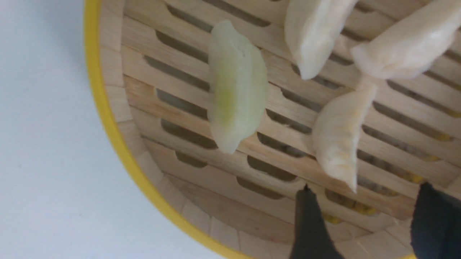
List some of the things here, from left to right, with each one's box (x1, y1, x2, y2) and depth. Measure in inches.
bamboo steamer basket: [86, 0, 461, 259]; 6.8 in
pale green dumpling: [207, 21, 268, 154]; 6.2 in
white dumpling: [285, 0, 358, 80]; 6.1 in
white dumpling: [312, 83, 377, 193]; 6.9 in
white dumpling: [351, 0, 461, 79]; 6.1 in

